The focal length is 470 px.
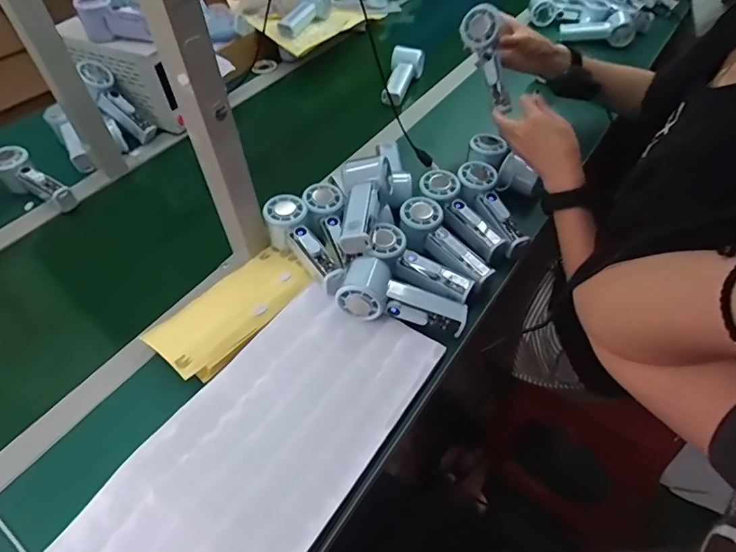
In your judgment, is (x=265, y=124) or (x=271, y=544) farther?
(x=265, y=124)

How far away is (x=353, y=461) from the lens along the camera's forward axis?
0.470 metres

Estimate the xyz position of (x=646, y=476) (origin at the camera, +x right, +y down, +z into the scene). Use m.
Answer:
(0.497, 0.358, 0.832)

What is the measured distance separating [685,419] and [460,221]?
385 mm

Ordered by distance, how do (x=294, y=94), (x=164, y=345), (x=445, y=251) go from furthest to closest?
(x=294, y=94)
(x=445, y=251)
(x=164, y=345)

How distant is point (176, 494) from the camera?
43.5 cm

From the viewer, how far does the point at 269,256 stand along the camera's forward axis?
25.19 inches

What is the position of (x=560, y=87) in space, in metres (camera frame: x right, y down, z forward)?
(0.328, -0.322, 0.795)

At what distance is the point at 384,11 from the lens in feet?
3.894

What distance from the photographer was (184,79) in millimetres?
452

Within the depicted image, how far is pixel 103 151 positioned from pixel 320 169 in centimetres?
60.0

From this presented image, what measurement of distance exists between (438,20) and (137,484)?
1.341 metres

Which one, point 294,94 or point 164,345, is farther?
point 294,94

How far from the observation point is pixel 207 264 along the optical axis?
3.229 feet

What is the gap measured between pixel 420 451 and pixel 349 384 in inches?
19.61

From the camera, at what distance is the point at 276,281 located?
23.42 inches

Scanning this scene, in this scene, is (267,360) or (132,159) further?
(132,159)

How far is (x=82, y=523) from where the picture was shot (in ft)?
1.382

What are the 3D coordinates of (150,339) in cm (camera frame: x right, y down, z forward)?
(-24.4, 7.1, 52.4)

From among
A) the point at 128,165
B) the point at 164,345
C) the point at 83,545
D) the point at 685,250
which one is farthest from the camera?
the point at 128,165

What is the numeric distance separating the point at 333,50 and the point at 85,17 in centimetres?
48.7

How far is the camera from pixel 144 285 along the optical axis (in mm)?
949

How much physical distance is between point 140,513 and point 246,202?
351mm
